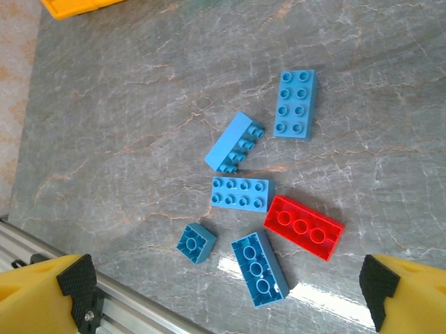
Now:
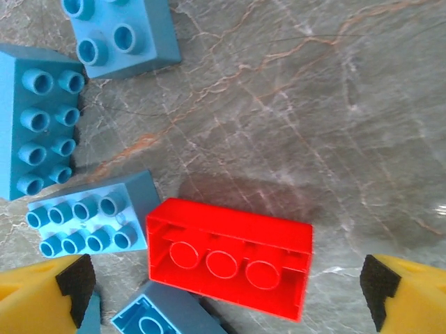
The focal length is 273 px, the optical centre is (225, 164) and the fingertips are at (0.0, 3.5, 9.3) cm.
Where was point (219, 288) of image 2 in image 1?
[295, 238]
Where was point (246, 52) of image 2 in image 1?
[338, 146]
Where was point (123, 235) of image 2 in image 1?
[259, 201]
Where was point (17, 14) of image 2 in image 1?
[244, 100]
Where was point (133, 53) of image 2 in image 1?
[296, 133]
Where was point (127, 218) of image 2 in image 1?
[262, 195]
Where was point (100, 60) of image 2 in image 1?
[282, 131]
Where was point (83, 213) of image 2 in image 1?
[245, 187]
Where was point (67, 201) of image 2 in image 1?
[235, 180]
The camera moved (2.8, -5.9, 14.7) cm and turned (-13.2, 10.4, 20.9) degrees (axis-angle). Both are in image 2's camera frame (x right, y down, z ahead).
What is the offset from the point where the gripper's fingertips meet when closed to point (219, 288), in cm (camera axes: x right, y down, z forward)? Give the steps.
In image 1: (295, 238)
Lens distortion: small
Without the rotation = (295, 238) rotated by (13.2, -10.4, -20.9) degrees = (253, 154)
Disparity in y = 154 - 288 = -134 px
Pixels from centre = 154 - 164 = -10 px
Depth = (focal length × move down - pixels from centre × move ahead) / disparity = (273 × (-5.9) - (-10) × 14.7) / (-134) = (-1610.7 - (-147)) / (-134) = -1463.7 / (-134) = 10.9 cm
Right of the camera = (x - centre x) × depth / focal length = (219 - 225) × 10.9 / 273 = -0.2 cm
Down from the camera = (y - centre y) × depth / focal length = (288 - 164) × 10.9 / 273 = 5.0 cm
Offset = (right, down, depth) - fingertips = (-0.2, 5.0, 10.9) - (0.0, 3.5, 9.3) = (-0.2, 1.5, 1.6) cm
Between the fingers? no
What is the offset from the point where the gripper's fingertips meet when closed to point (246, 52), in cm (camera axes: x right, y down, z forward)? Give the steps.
In image 1: (338, 146)
Lens distortion: small, but the point shifts too little to triangulate reliably
Depth by eye ≈ 10.2 cm
Right of the camera = (x - centre x) × depth / focal length = (246 - 225) × 10.2 / 273 = 0.8 cm
Down from the camera = (y - centre y) × depth / focal length = (52 - 164) × 10.2 / 273 = -4.2 cm
Offset = (right, down, depth) - fingertips = (0.8, -4.2, 10.2) - (0.0, 3.5, 9.3) = (0.8, -7.7, 0.9) cm
Between the fingers? no
